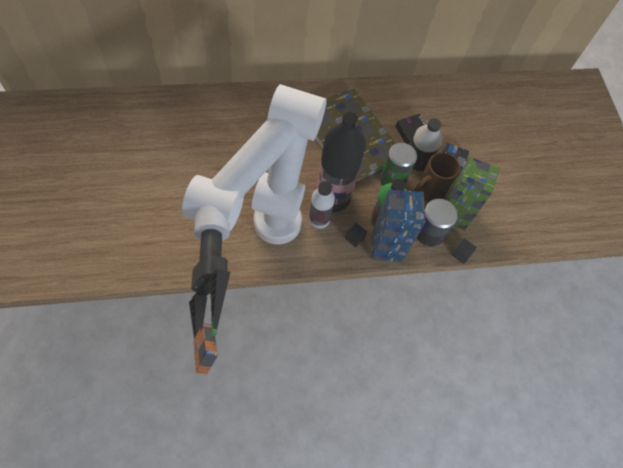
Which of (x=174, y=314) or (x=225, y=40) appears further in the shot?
(x=174, y=314)

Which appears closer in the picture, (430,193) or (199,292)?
(199,292)

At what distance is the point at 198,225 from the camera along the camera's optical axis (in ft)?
3.36

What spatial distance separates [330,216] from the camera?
1300mm

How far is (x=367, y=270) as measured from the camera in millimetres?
1279

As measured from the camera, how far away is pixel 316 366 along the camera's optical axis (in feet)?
6.16

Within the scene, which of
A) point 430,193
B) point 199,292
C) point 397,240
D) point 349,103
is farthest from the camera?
point 349,103

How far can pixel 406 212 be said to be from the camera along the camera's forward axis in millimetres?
1114

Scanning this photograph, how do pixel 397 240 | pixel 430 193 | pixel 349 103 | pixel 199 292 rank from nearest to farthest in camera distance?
pixel 199 292 < pixel 397 240 < pixel 430 193 < pixel 349 103

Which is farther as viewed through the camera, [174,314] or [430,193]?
[174,314]

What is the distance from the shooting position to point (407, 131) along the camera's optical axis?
4.683ft

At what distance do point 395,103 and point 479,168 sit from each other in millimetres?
390

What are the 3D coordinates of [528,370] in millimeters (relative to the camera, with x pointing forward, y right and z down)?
(1928, 761, 478)

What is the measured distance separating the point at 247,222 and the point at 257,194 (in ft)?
0.53

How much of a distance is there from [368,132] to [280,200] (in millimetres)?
389

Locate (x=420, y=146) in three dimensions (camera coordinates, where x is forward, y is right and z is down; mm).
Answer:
(1307, 259, -209)

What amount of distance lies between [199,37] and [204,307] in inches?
32.03

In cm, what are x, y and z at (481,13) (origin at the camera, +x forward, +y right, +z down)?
(151.0, 46.8, -60.4)

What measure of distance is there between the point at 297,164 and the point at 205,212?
22.0 cm

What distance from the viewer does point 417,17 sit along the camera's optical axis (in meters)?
1.50

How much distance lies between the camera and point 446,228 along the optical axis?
1229 mm

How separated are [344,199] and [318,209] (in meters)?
0.09

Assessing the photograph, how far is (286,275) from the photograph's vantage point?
125.8 cm
